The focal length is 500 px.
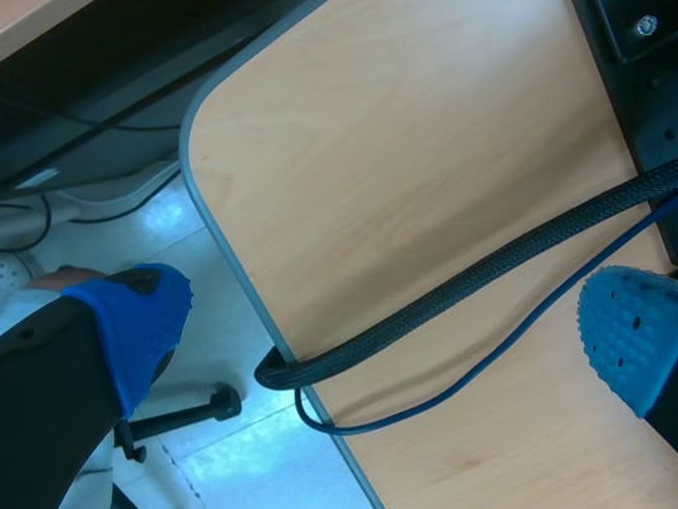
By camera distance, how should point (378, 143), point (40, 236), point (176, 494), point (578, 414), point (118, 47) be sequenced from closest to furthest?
point (378, 143), point (578, 414), point (118, 47), point (40, 236), point (176, 494)

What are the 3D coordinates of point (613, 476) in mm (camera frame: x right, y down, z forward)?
(188, 152, 331)

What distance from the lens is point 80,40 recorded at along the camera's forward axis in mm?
380

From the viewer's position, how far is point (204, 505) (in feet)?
3.80

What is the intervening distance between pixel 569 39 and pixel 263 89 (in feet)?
0.56

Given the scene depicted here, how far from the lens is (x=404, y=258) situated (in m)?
0.30

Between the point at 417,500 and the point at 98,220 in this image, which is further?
the point at 98,220

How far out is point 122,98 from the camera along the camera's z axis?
1.569ft

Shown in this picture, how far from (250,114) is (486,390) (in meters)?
0.23

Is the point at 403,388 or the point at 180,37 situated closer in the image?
the point at 403,388

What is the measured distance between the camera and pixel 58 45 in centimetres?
37.4

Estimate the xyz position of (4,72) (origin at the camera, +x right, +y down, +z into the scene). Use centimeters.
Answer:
(-25.4, -13.8, 37.4)

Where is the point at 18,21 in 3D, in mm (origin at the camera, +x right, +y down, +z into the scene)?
(-192, -139, 295)

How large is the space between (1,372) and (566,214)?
0.866 feet

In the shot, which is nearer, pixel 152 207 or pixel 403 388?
pixel 403 388

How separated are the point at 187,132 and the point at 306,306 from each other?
125 mm

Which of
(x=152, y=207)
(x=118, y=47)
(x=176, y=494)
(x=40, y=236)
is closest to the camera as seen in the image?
(x=118, y=47)

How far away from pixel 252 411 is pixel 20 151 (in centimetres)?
77.5

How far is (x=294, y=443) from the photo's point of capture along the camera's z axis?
3.662 ft

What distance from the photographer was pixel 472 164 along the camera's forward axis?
287 millimetres

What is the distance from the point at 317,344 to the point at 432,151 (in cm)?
13.9

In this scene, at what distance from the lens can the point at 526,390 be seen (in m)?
0.32

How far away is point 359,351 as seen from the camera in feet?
0.94
